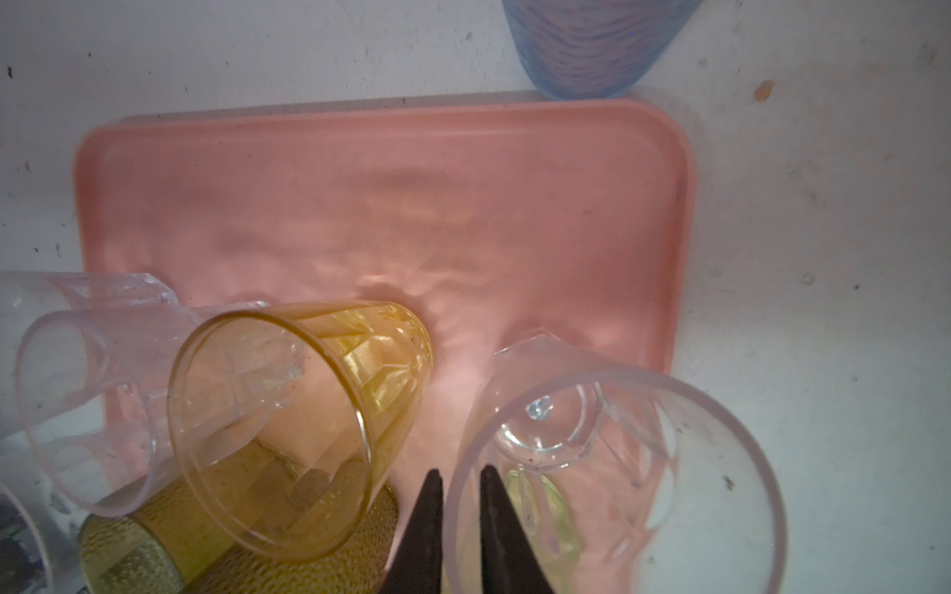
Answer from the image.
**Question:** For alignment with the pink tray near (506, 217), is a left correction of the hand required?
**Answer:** no

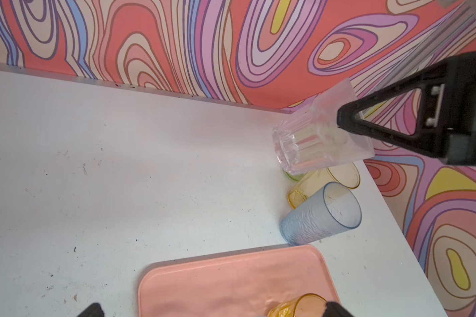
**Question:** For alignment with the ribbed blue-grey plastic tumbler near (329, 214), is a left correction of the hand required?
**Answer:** no

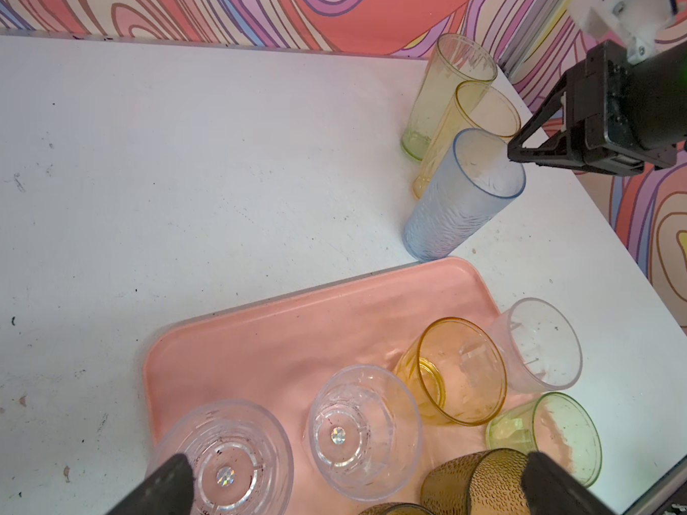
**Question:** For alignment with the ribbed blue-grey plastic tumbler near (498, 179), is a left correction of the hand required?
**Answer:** no

